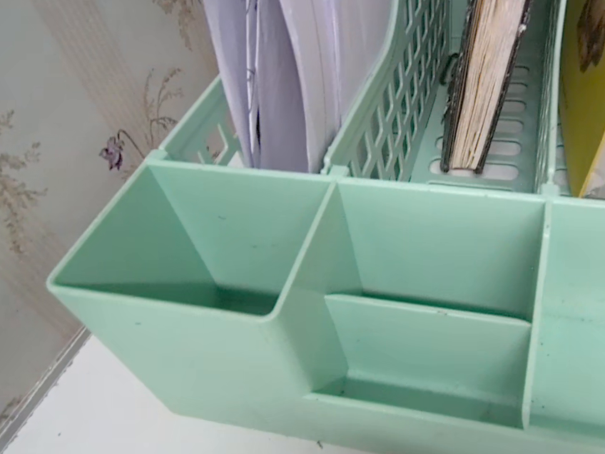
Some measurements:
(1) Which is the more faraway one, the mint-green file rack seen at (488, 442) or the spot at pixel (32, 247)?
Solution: The spot at pixel (32, 247).
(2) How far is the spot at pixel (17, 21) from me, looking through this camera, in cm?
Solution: The depth is 32.0 cm.
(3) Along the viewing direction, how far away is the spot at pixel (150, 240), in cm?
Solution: 22.7 cm from the camera.
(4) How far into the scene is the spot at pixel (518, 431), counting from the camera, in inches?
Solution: 5.8 in or so.
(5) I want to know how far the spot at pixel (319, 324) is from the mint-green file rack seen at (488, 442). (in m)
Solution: roughly 0.074 m
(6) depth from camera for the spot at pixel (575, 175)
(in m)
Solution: That's 0.254 m.
